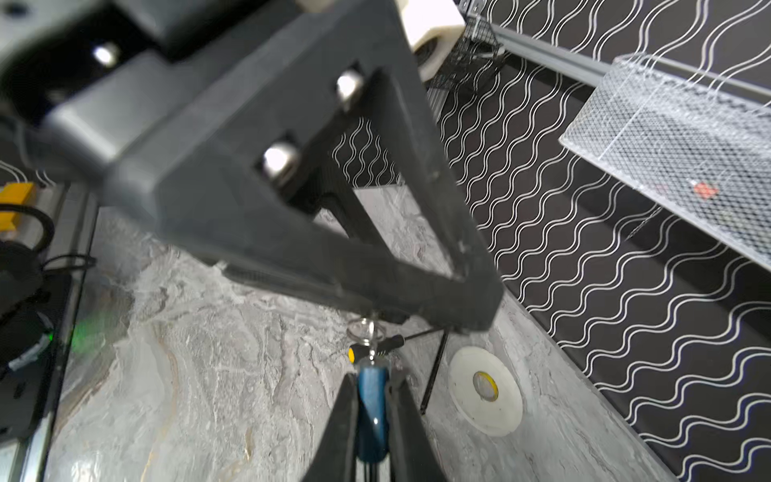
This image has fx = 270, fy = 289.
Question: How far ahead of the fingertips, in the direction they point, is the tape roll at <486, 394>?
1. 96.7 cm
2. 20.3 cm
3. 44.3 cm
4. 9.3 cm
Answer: 2.

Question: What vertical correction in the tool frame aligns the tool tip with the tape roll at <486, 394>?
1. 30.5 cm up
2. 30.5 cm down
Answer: 2.

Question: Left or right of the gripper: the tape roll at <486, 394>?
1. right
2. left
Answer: 1.

